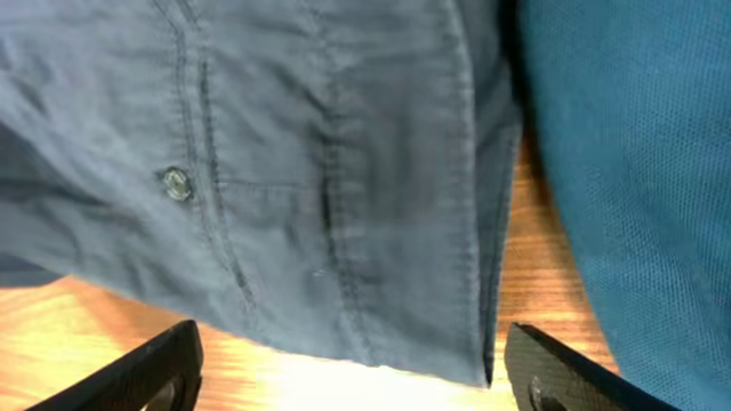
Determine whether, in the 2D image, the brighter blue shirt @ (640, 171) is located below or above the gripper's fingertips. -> Above
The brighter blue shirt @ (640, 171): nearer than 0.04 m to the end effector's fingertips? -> No
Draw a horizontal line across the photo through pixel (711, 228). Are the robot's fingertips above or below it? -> Below
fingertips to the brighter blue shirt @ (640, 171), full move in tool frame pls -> 0.070 m right, 0.040 m up, 0.016 m forward
